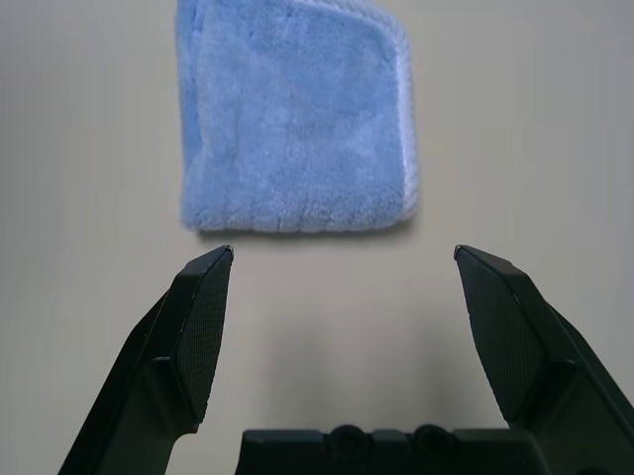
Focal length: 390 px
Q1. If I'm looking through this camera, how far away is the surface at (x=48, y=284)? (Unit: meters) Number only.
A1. 0.205

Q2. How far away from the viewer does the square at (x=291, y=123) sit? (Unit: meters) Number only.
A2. 0.212

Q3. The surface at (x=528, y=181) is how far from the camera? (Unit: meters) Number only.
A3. 0.222

